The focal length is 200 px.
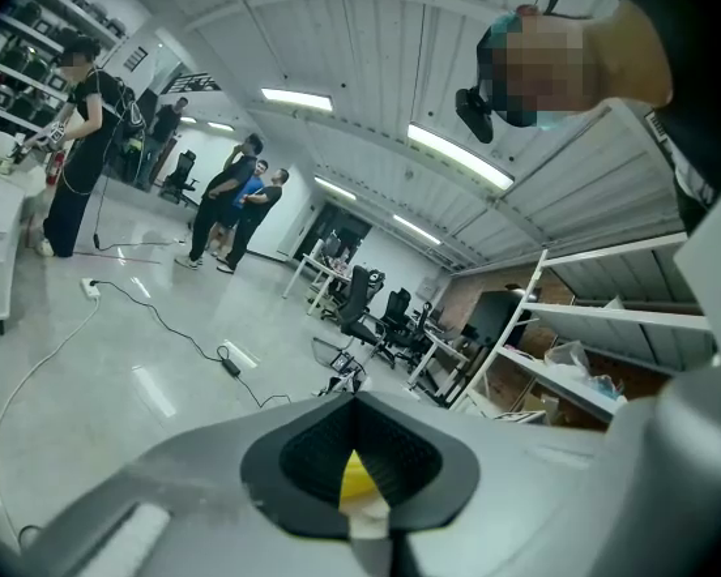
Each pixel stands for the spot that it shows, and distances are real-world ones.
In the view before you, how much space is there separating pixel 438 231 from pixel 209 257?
4.25 m

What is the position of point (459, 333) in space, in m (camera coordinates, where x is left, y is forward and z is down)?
(-1.446, 2.706, 0.652)

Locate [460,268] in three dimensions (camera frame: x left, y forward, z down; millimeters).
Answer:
(-2269, 4246, -462)

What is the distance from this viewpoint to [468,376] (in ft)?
6.50

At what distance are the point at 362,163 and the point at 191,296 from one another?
3554mm

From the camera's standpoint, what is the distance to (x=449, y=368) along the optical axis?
2854 mm

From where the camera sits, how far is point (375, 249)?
4308mm

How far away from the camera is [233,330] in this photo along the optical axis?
50.33 inches

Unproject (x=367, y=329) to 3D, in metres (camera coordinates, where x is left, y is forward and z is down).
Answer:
(-0.079, 2.076, 0.441)

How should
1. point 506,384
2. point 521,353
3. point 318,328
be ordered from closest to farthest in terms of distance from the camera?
1. point 521,353
2. point 506,384
3. point 318,328

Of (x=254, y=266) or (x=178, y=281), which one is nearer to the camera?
(x=178, y=281)

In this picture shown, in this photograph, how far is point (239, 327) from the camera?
4.513 feet

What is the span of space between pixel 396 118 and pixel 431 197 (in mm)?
1582

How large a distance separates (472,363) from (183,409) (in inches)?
105.09

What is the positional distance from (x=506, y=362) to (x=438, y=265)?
2738 millimetres

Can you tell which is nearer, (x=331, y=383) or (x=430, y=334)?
(x=331, y=383)

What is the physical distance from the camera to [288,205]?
13.949 feet

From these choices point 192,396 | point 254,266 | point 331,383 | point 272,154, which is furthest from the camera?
point 272,154

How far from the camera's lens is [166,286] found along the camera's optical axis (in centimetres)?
110.8

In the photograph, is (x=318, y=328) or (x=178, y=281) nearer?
(x=178, y=281)

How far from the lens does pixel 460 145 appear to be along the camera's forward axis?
1539 mm

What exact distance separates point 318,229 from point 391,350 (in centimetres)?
310.1

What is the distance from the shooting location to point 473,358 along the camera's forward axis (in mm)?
2188
